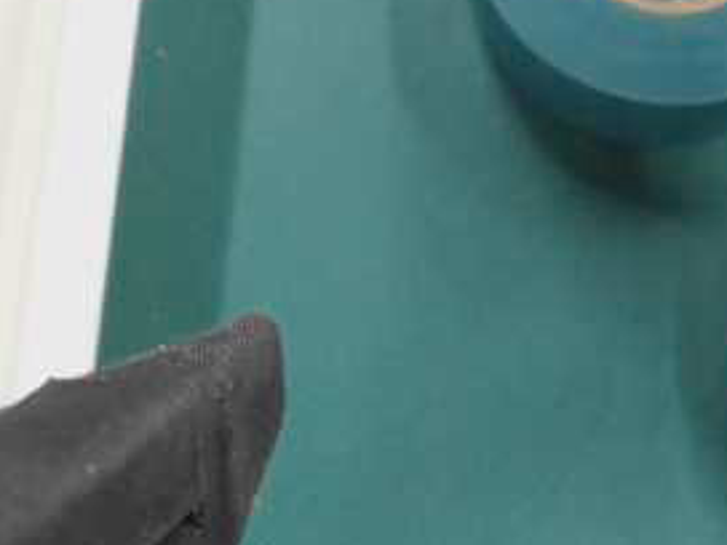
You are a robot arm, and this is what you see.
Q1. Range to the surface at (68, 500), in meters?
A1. 0.116 meters or so.

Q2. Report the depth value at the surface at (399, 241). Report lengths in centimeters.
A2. I'd say 29.1 centimeters.

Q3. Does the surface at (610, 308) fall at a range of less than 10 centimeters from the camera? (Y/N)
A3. N.

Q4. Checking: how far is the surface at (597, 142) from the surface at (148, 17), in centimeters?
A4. Roughly 8.2 centimeters.

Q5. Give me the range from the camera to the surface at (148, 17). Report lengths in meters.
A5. Close to 0.305 meters.

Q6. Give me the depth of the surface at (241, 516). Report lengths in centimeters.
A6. About 15.7 centimeters.

